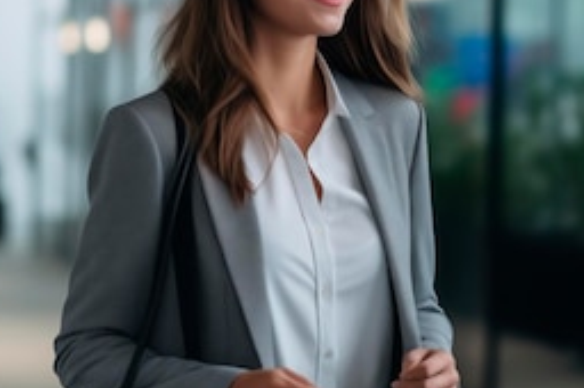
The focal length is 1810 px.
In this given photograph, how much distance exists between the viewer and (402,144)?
2433 millimetres

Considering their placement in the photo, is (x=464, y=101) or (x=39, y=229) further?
(x=39, y=229)

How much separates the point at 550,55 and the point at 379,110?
17.6 ft

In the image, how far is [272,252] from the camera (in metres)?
2.26

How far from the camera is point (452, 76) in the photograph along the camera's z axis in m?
8.78

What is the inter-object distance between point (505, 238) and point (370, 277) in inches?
236

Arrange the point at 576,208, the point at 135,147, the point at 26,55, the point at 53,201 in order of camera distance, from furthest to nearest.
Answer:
the point at 26,55 > the point at 53,201 > the point at 576,208 > the point at 135,147

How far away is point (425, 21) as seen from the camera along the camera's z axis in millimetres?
8942

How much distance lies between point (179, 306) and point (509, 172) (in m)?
6.06

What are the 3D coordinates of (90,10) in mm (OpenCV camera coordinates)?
(-2184, -1991, 19770)

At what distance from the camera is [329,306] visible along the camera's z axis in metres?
2.29

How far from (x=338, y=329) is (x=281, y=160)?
23 cm

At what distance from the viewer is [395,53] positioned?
252cm

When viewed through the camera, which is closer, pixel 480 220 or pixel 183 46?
pixel 183 46

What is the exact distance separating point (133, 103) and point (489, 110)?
247 inches

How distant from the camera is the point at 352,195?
235 cm

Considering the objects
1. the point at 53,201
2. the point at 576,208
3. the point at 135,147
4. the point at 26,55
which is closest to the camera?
the point at 135,147

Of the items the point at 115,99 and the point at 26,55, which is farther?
the point at 26,55

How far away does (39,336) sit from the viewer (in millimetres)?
13094

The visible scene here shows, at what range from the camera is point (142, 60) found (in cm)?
1641

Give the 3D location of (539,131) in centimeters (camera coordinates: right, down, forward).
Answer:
(108, -27, 785)

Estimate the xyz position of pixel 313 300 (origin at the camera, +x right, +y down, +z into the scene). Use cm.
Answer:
(3, 13, 229)

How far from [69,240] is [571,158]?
11620 mm
